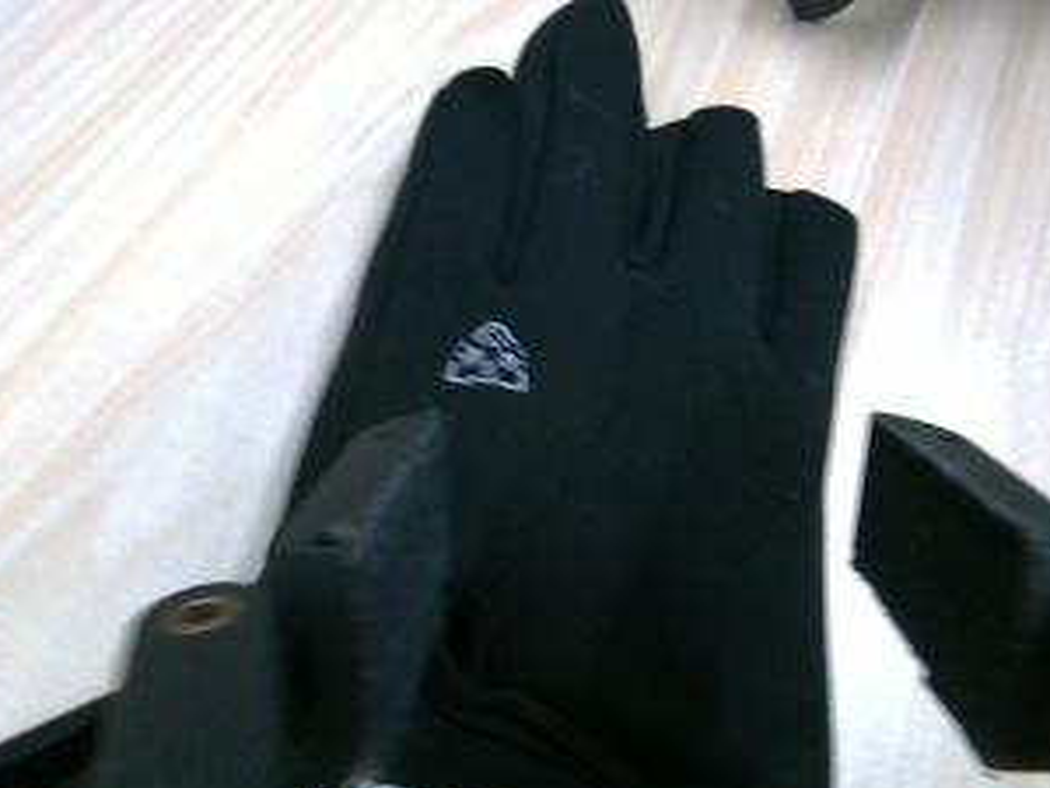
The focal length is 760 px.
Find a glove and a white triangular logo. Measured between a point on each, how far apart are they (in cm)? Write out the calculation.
Glove: at (607, 288), depth ≈ 16.9 cm
White triangular logo: at (488, 358), depth ≈ 15.8 cm
Gap in the image plane ≈ 3.0 cm
Depth gap = 16.9 − 15.8 = 1.1 cm
Straight-line distance = √(gap in the image plane² + depth gap²) = √(3.0² + 1.1²) = 3.2 cm
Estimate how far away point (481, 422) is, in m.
0.149
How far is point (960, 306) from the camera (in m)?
0.201
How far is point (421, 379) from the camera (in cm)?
15.4
